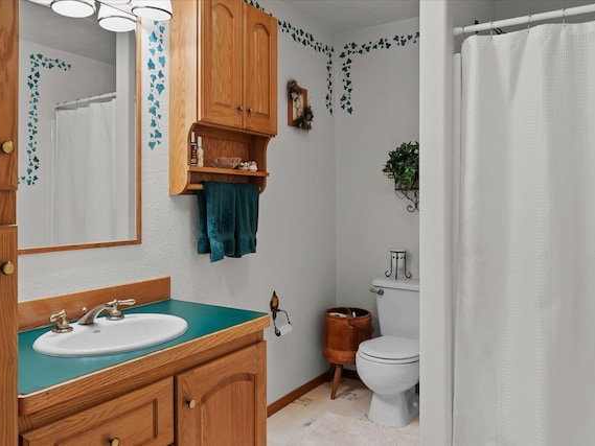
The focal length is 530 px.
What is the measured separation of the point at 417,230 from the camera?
3467 mm

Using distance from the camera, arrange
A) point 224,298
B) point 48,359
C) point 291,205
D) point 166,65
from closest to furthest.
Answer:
point 48,359 < point 166,65 < point 224,298 < point 291,205

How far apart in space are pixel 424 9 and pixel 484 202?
2.64 feet

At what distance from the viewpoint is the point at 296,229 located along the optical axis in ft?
11.0

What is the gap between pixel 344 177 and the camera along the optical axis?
12.4 feet

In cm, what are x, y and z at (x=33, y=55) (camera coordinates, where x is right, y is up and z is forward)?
(-93, 59, 186)

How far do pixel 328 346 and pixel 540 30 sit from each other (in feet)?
7.38

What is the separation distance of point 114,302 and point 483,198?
1438 millimetres

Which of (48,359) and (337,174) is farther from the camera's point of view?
(337,174)

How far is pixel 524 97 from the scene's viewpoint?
6.38ft

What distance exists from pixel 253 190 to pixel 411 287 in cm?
122

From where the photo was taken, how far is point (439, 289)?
2098mm

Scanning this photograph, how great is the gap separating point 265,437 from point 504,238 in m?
1.20

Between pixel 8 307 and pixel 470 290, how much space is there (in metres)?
1.61

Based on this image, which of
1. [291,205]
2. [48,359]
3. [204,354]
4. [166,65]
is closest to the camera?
[48,359]

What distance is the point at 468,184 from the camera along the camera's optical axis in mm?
2048

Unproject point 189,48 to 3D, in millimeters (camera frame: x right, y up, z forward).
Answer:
(-460, 746, 2249)

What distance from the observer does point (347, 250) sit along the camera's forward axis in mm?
3767

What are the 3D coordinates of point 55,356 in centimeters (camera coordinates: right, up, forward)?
(-67, -37, 147)

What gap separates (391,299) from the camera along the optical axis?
3.31 meters

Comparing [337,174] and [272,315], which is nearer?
[272,315]

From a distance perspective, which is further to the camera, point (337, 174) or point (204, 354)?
point (337, 174)

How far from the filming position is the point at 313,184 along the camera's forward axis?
353 cm
